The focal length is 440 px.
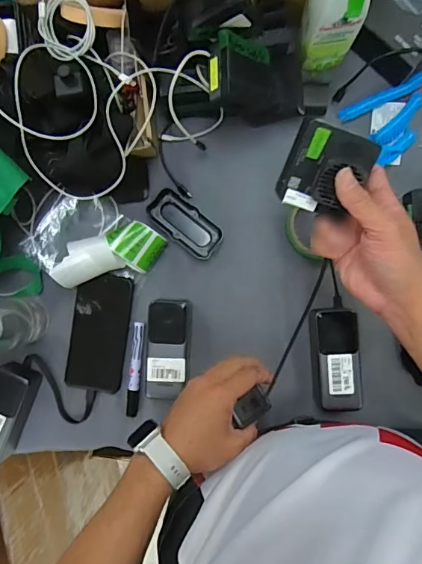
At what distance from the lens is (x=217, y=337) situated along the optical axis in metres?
0.622

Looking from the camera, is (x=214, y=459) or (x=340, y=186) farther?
(x=214, y=459)

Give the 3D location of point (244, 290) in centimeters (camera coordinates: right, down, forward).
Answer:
(4.7, 1.1, 62.0)

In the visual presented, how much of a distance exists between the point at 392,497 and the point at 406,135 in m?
0.486

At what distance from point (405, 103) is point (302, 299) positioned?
0.976 ft

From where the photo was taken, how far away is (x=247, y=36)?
0.529 metres

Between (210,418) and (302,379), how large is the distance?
0.207 meters

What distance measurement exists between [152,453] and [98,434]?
0.724ft

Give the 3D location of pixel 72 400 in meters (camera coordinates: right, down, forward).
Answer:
(-0.196, 0.167, 0.615)

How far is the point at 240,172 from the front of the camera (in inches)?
23.96

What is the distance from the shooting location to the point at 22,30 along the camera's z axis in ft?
1.775

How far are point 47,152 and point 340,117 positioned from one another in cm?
39.6

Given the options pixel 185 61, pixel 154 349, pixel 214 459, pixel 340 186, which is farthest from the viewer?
pixel 154 349

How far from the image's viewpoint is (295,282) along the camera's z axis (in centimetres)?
61.0

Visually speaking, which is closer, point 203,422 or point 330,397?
point 203,422

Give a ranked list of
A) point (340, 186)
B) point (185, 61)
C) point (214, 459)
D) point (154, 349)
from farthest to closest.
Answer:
1. point (154, 349)
2. point (185, 61)
3. point (214, 459)
4. point (340, 186)

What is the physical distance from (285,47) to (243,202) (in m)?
0.200

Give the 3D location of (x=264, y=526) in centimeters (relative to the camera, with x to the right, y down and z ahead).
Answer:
(3.5, 16.1, 29.3)

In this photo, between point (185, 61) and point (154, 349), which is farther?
point (154, 349)

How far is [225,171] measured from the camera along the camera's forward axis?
0.614 m

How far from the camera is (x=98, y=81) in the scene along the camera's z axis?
0.536m

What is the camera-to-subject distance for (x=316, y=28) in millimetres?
509

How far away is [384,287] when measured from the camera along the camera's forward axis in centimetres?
39.3
